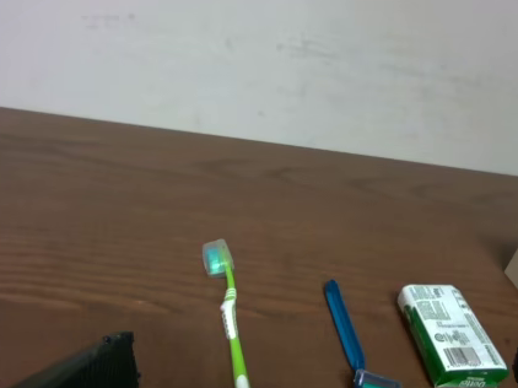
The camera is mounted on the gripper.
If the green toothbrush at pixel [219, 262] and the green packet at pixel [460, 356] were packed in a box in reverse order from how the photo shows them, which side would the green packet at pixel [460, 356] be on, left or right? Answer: Left
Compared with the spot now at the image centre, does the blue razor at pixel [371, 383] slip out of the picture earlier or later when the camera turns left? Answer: Earlier
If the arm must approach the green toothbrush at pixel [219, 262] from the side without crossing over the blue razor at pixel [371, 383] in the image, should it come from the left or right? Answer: Left
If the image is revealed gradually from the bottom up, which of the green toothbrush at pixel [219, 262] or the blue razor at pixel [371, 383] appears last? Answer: The green toothbrush
